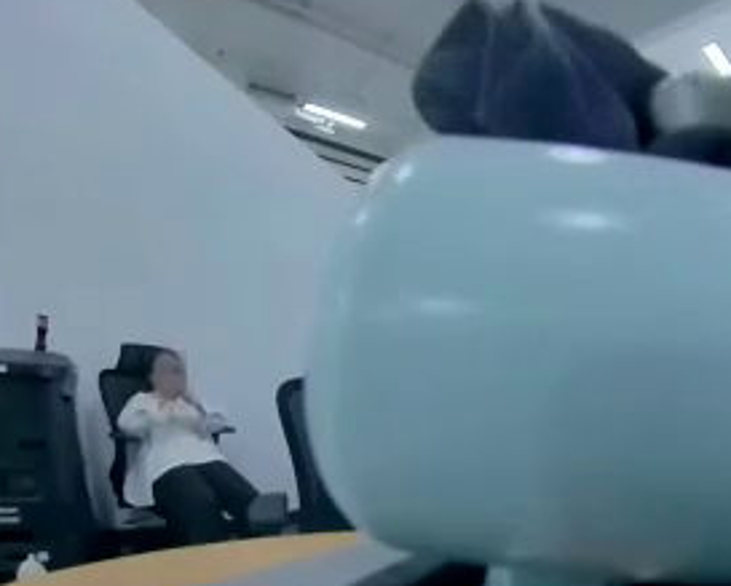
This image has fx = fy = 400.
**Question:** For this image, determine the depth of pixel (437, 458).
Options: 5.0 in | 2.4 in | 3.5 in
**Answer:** 2.4 in

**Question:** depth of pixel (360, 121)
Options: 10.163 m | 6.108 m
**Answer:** 6.108 m

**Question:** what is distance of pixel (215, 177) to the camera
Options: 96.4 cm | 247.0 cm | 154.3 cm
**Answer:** 247.0 cm

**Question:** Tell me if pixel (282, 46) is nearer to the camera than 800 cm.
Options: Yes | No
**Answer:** Yes

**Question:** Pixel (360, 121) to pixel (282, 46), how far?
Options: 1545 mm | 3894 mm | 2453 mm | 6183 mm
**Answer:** 1545 mm

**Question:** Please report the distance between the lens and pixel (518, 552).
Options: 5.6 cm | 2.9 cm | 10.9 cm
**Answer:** 5.6 cm

